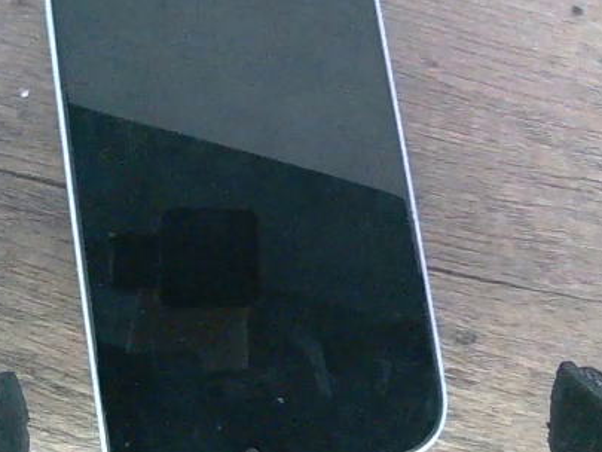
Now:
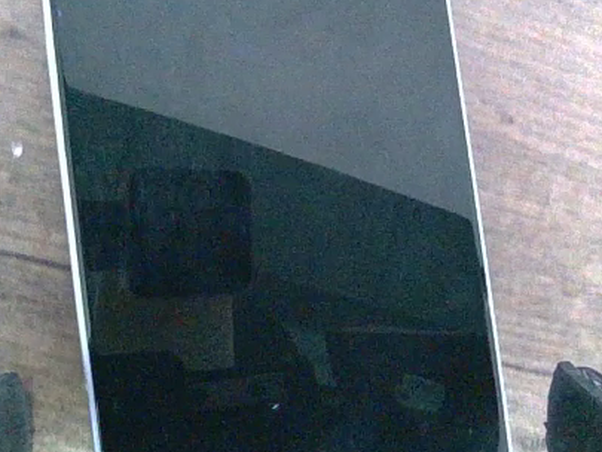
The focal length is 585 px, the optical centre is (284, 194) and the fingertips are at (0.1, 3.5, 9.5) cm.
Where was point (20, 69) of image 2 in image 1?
[26, 29]
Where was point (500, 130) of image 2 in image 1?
[425, 71]
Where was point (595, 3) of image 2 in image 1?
out of view
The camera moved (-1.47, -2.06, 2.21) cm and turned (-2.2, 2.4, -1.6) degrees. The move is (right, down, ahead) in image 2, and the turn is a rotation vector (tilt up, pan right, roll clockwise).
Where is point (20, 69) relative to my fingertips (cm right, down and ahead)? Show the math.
Same point in image 1: (26, 29)
Lens distortion: small
With the camera's turn undone = (26, 29) rotated by (2.2, -2.4, 1.6) degrees = (-2, -7)
Disparity in y = -7 − 69 = -76 px
Pixels from centre = -7 − 194 = -201 px
Depth = (focal length × move down − pixels from centre × move ahead) / disparity = (585 × (-2.06) − (-201) × 2.21) / (-76) = (-1205.1 − (-444.21)) / (-76) = -760.89 / (-76) = 10.0 cm
Right of the camera = (x − centre x) × depth / focal length = (20 − 284) × 10.0 / 585 = -4.5 cm
Down from the camera = (y − centre y) × depth / focal length = (69 − 194) × 10.0 / 585 = -2.1 cm
From the fingertips = (right, down, depth) − fingertips = (-4.5, -2.1, 10.0) − (0.1, 3.5, 9.5) = (-4.6, -5.6, 0.5) cm
Would the fingertips close on that exact spot? no
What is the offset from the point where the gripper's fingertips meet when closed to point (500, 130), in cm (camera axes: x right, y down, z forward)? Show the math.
Same point in image 1: (425, 71)
Lens distortion: small
With the camera's turn undone = (425, 71) rotated by (2.2, -2.4, 1.6) degrees = (404, 52)
Disparity in x = 404 − 500 = -96 px
Pixels from centre = 404 − 284 = 120 px
Depth = (focal length × move right − pixels from centre × move ahead) / disparity = (585 × (-1.47) − 120 × 2.21) / (-96) = (-859.95 − 265.2) / (-96) = -1125.15 / (-96) = 11.7 cm
Right of the camera = (x − centre x) × depth / focal length = (500 − 284) × 11.7 / 585 = 4.3 cm
Down from the camera = (y − centre y) × depth / focal length = (130 − 194) × 11.7 / 585 = -1.3 cm
From the fingertips = (right, down, depth) − fingertips = (4.3, -1.3, 11.7) − (0.1, 3.5, 9.5) = (4.2, -4.8, 2.2) cm
Would the fingertips close on that exact spot? no
